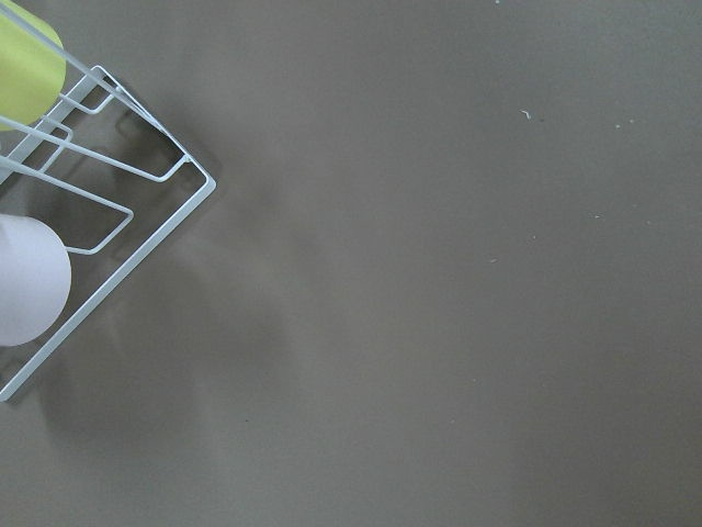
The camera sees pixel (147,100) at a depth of 38.5 cm.
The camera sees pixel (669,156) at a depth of 33.9 cm.
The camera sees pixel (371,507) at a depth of 33.6 cm.
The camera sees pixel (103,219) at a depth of 37.7 cm.
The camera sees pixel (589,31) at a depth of 35.4 cm.
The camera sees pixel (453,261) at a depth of 34.7 cm.
